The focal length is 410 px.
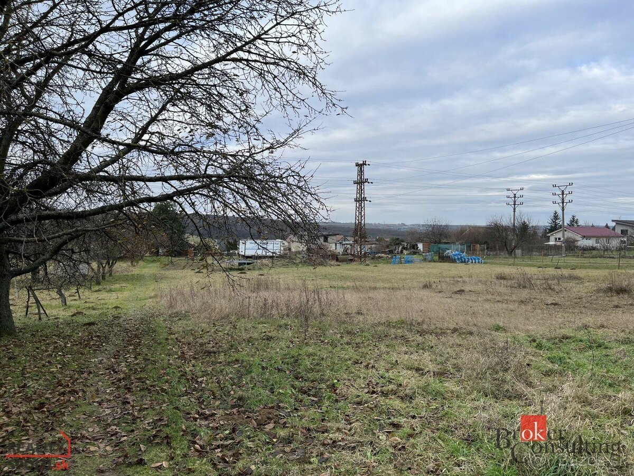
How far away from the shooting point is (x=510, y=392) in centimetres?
510

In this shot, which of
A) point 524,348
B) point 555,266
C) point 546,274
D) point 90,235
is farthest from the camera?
point 555,266

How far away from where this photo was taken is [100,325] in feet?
38.0

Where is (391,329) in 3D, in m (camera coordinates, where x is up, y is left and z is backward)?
(-2.17, -1.75, -9.63)

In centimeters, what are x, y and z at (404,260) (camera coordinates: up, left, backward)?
(-290, -1130, -5269)

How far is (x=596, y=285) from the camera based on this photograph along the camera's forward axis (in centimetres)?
2083

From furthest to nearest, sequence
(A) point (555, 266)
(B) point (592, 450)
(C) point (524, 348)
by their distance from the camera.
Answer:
(A) point (555, 266) → (C) point (524, 348) → (B) point (592, 450)

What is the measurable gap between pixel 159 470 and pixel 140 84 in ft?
17.0

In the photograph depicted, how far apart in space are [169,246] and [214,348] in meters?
2.49

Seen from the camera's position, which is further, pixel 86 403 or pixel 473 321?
pixel 473 321

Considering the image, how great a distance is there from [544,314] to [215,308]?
10250 mm

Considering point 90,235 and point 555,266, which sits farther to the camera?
point 555,266

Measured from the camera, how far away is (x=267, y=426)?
4.62 metres

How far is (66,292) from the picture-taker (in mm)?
22625

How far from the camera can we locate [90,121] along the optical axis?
6.30m

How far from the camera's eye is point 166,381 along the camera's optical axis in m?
6.26

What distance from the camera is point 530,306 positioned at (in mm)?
14867

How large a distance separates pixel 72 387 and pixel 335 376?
3.84 metres

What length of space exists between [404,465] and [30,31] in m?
6.44

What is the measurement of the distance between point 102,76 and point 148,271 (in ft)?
105

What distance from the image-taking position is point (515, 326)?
32.6ft

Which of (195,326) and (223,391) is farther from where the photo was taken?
(195,326)

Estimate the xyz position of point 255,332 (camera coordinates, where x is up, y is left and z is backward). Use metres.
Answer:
(-2.22, 1.43, -9.53)
